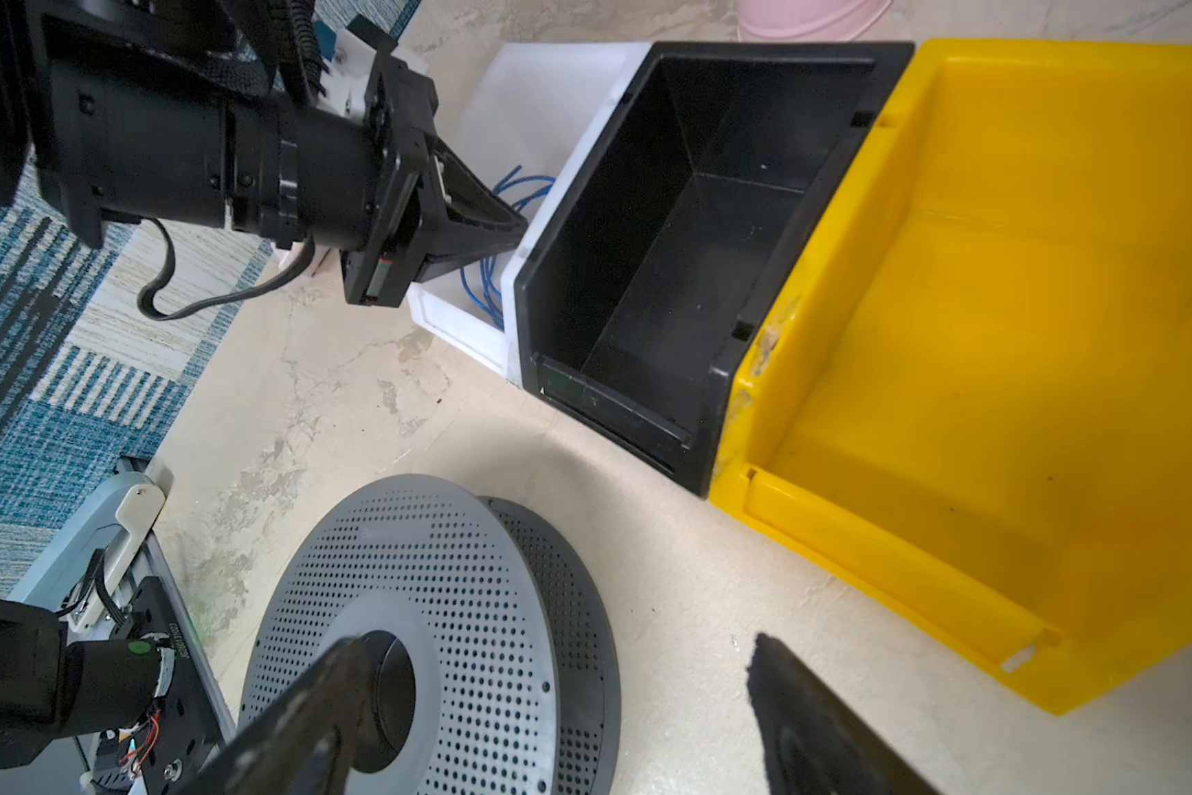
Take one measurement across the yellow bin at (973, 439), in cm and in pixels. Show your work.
Real span ≈ 21.0 cm
Edge pixels: (966, 41), (966, 657)
Span in pixels = 657 − 41 = 616 px
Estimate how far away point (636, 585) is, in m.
0.241
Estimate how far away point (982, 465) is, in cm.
18.7
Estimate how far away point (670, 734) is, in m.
0.213
